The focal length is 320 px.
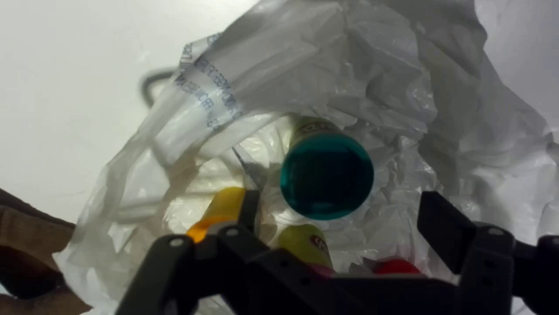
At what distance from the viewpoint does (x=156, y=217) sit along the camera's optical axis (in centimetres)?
22.5

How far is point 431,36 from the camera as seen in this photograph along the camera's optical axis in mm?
155

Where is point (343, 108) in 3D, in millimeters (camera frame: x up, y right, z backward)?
(31, 38, -197)

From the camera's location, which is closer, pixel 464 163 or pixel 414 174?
pixel 464 163

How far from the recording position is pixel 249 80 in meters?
0.159

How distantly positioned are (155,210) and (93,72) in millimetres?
99

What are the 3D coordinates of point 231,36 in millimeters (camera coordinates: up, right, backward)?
(56, -22, -146)

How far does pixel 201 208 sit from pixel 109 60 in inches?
4.56

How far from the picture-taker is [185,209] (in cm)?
23.6

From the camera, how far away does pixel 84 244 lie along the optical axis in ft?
0.547

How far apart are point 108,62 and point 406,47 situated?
0.574 ft

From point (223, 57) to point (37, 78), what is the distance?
5.49 inches

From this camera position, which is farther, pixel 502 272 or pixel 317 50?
pixel 317 50

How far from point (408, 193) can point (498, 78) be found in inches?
3.83

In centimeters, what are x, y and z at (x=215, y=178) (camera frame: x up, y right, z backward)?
(-1.4, -4.6, -22.8)

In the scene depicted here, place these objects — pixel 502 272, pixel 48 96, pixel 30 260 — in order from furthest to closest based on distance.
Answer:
pixel 30 260
pixel 48 96
pixel 502 272

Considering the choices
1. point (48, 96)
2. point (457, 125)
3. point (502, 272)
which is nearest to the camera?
point (502, 272)

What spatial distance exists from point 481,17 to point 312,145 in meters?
0.130

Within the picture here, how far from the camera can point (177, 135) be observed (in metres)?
0.164

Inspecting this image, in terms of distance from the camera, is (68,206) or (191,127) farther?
(68,206)

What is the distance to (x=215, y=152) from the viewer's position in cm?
20.4

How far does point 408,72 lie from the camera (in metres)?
0.167

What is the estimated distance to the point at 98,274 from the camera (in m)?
0.171
